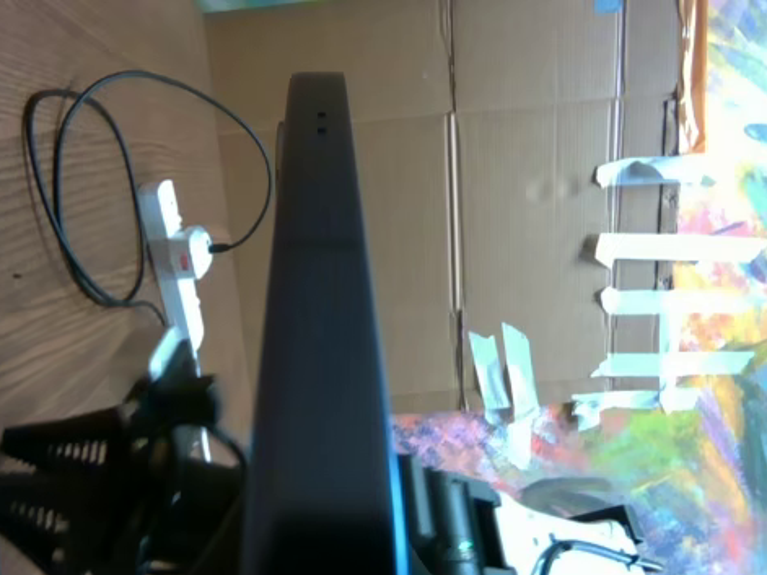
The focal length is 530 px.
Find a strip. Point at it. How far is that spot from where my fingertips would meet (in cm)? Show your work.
Where the fingertips would meet: pixel (313, 481), depth ~ 9.5 cm
Strip: pixel (637, 246), depth ~ 103.7 cm
Ahead = object depth - fingertip depth = 103.7 - 9.5 = 94.2 cm
Right of the fingertips ~ 62.9 cm
Down from the fingertips ~ -12.8 cm
Straight-line distance = sqrt(ahead**2 + right**2 + down**2) = sqrt(94.2**2 + 62.9**2 + (-12.8)**2) = 114.0 cm
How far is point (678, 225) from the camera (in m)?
1.026
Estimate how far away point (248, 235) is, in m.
0.964
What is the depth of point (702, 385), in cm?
111.4
